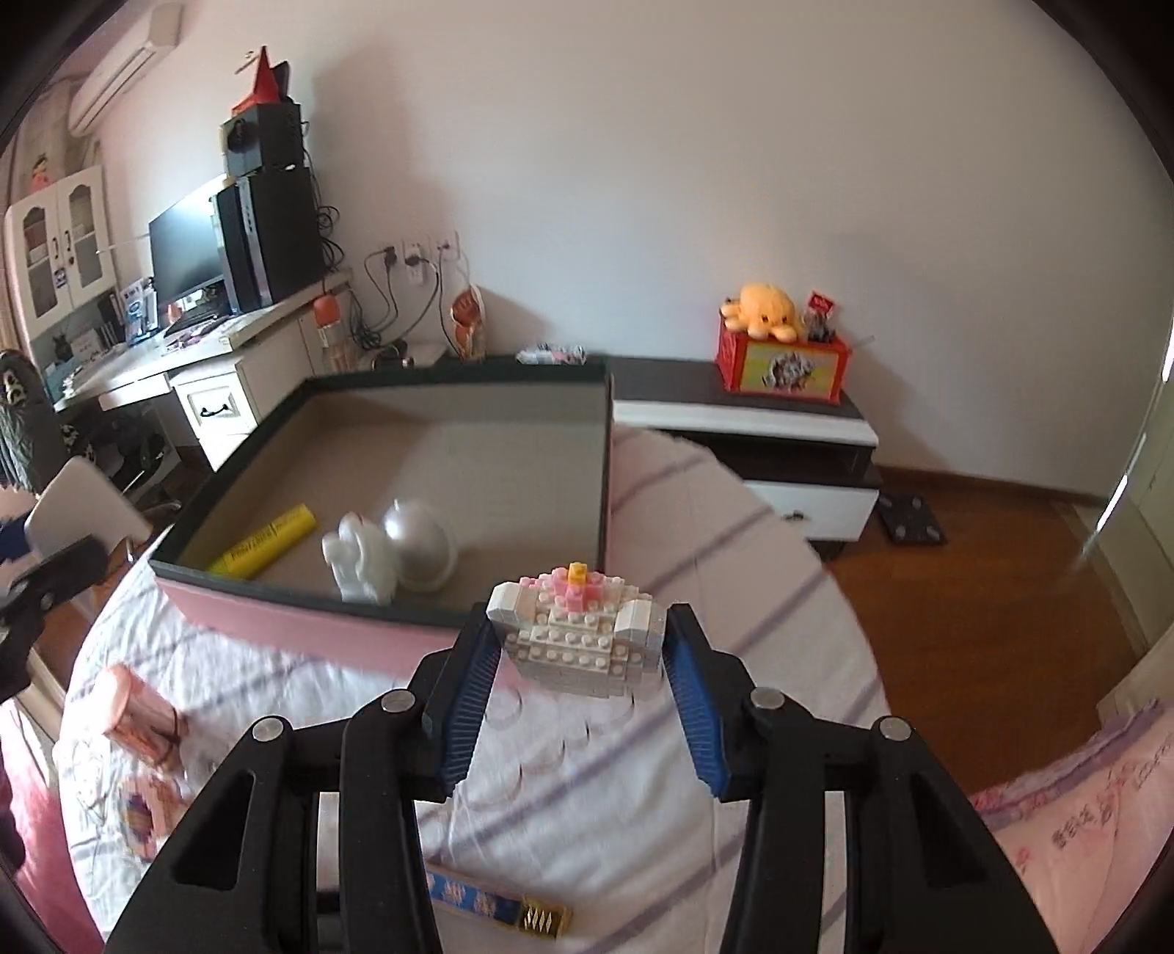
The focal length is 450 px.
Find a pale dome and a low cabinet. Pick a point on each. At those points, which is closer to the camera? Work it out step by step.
Pale dome: pixel (423, 547), depth ≈ 22.1 cm
Low cabinet: pixel (742, 423), depth ≈ 97.4 cm
Comparison: 22.1 < 97.4
Answer: pale dome
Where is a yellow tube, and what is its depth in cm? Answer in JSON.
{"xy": [265, 551], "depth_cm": 25.3}
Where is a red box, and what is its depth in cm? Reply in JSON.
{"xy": [786, 364], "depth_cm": 101.1}
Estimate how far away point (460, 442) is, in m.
0.357
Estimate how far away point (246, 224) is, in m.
0.726
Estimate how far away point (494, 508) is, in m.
0.294
